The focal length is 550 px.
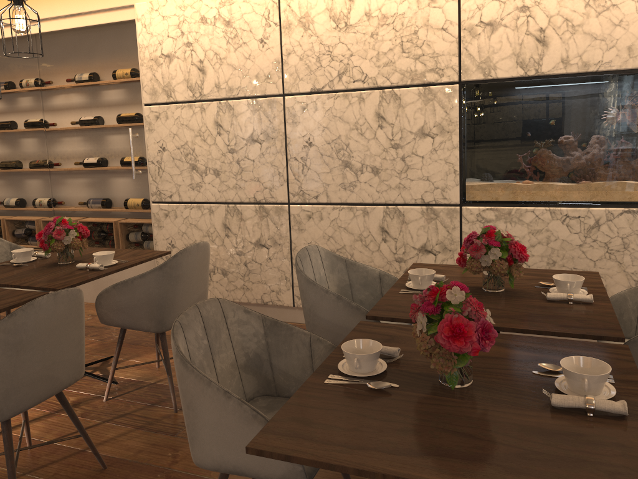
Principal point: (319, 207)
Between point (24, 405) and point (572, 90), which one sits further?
point (572, 90)

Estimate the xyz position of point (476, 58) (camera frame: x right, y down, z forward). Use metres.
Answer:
(0.99, -0.94, 3.47)

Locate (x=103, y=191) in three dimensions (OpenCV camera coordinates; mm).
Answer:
(-1870, -135, 4778)

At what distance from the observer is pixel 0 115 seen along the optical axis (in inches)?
202

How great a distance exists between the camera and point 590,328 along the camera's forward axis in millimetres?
1924

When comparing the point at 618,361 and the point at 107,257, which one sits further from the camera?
the point at 107,257

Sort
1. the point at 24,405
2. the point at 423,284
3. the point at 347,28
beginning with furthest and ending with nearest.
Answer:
the point at 347,28, the point at 423,284, the point at 24,405

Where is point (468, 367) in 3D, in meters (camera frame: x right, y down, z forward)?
(0.41, 0.44, 1.52)

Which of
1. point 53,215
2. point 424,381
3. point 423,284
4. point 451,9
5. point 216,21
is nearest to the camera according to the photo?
point 424,381

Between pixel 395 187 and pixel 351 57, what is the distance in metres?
0.94

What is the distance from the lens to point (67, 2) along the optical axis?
462 cm

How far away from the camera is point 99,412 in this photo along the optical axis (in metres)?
2.95

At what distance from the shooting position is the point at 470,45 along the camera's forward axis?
3470 millimetres

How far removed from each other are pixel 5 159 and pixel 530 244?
4644mm

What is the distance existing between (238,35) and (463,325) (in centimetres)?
320

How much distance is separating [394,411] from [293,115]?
285 centimetres

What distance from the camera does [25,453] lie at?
8.48ft

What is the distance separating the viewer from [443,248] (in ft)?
12.2

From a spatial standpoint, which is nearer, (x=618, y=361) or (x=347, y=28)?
(x=618, y=361)

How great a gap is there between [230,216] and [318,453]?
316 centimetres

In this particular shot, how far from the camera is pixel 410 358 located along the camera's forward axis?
1.73 m

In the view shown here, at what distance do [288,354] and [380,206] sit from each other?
1.95m

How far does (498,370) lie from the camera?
1620 mm
